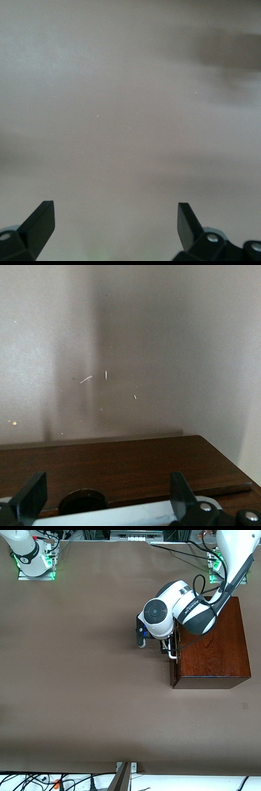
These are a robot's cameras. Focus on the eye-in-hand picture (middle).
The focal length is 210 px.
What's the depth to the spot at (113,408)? Looks like 10.3 inches.
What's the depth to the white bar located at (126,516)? Looks like 5.1 inches.
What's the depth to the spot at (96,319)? Looks like 9.0 inches.
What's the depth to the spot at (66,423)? Looks like 10.0 inches.
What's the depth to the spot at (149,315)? Looks like 9.5 inches.
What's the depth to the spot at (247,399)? Looks like 12.0 inches.
